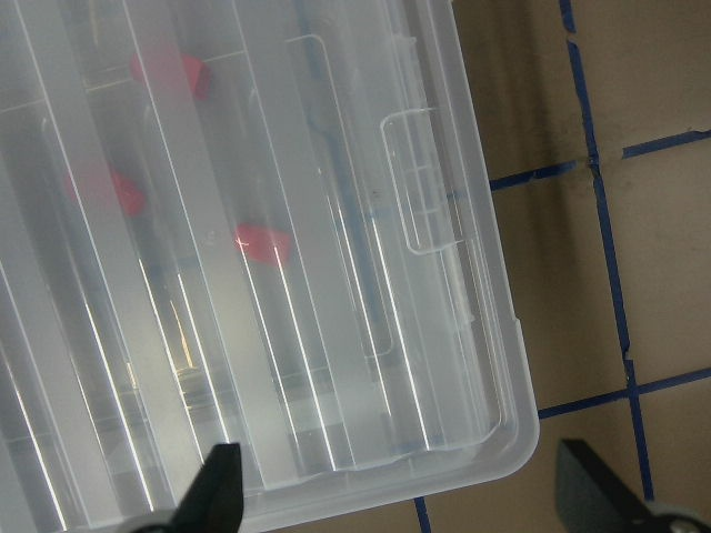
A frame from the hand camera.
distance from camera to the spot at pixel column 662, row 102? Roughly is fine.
0.48 meters

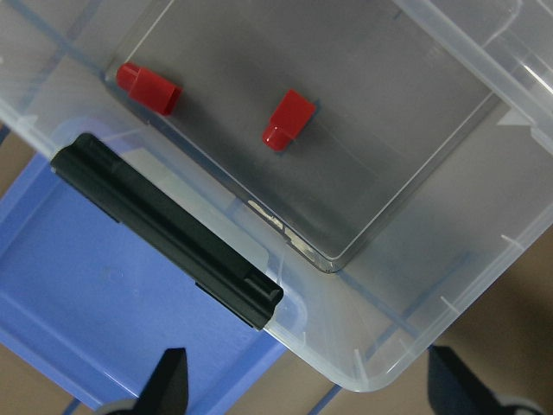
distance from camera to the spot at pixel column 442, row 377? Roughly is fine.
0.13 meters

